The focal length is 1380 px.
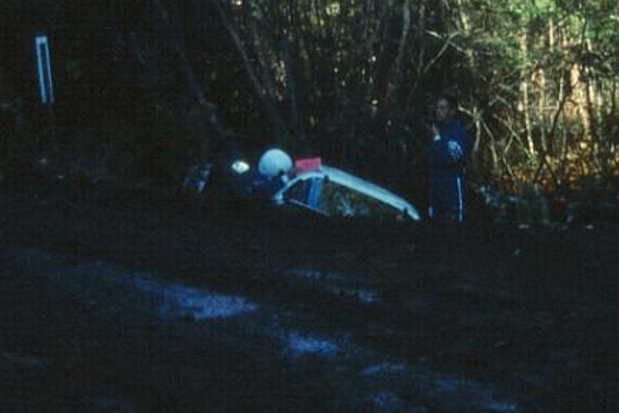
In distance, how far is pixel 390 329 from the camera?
8.70 metres

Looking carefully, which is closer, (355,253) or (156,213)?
(355,253)

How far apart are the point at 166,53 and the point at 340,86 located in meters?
2.67

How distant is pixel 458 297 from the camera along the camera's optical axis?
9.55 metres

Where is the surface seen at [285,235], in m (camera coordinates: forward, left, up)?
(12.52, 0.22, -0.26)

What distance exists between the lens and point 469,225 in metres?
12.8

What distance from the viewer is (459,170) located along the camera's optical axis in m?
17.1

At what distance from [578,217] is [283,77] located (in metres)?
6.02

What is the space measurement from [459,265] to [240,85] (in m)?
10.3

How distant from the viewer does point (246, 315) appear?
9.08 meters

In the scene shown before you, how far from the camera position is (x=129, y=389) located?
7.38m

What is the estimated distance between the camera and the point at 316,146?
66.4ft

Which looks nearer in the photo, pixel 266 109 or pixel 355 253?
pixel 355 253

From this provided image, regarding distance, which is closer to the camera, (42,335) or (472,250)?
(42,335)

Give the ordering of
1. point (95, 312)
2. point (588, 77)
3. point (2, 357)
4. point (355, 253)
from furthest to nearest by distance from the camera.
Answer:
1. point (588, 77)
2. point (355, 253)
3. point (95, 312)
4. point (2, 357)

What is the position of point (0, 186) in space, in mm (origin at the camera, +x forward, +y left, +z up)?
(16645, 3769, 244)

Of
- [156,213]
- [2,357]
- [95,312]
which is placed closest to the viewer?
[2,357]

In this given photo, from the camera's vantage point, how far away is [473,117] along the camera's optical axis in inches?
909

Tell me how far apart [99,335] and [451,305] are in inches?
94.3

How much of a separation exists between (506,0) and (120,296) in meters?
15.8

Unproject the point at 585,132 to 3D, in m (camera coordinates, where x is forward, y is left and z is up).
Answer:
(18.96, -3.76, 1.02)

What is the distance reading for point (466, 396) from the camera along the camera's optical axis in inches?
286

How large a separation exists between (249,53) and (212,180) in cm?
238
